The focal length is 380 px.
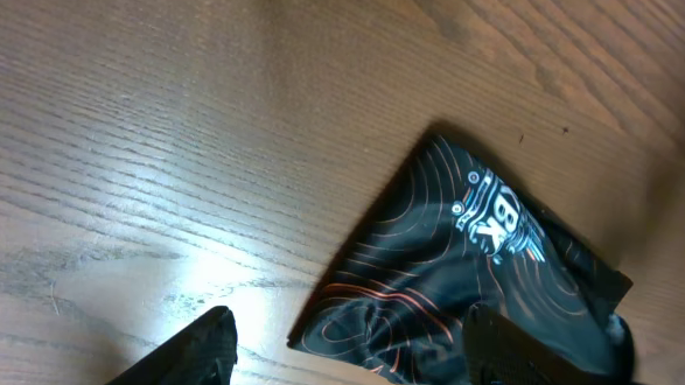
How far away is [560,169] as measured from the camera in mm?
287

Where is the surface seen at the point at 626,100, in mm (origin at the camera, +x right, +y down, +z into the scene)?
(216, -70, 281)

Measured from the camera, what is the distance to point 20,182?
0.653 feet

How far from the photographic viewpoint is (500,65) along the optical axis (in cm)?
24.5

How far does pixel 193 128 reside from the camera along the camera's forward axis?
21.2cm

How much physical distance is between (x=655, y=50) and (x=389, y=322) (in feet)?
0.922

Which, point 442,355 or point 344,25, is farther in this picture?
point 442,355

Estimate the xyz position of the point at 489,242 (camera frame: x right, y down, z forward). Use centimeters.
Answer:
(10.7, 3.6, 27.3)

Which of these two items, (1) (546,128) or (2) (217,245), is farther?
(1) (546,128)

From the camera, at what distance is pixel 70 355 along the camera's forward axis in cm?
23.7

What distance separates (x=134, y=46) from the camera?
0.629 ft

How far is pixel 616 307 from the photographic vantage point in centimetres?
36.0

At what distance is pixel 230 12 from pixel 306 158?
3.51 inches

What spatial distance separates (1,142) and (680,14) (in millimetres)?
438

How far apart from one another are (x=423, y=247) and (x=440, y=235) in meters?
0.015

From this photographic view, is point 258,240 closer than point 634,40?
Yes

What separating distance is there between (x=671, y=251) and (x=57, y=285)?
1.638 feet

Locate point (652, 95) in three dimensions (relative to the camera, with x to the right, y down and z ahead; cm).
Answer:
(24.2, -7.6, 28.6)

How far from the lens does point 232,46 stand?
0.666ft

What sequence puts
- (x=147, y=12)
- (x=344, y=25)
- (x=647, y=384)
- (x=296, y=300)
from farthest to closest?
1. (x=647, y=384)
2. (x=296, y=300)
3. (x=344, y=25)
4. (x=147, y=12)

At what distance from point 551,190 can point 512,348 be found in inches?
10.21

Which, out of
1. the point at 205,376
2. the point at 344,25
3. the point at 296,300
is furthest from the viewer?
the point at 296,300

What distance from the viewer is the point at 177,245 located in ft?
0.758
